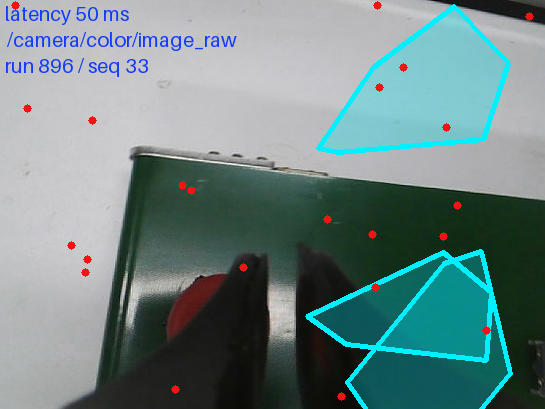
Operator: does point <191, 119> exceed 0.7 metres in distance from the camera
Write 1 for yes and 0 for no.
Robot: 0
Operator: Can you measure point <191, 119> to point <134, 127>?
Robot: 0.039 metres
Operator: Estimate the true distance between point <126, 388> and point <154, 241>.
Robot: 0.195 metres
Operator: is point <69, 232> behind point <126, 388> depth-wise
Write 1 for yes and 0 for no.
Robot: 1
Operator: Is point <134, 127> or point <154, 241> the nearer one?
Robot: point <154, 241>
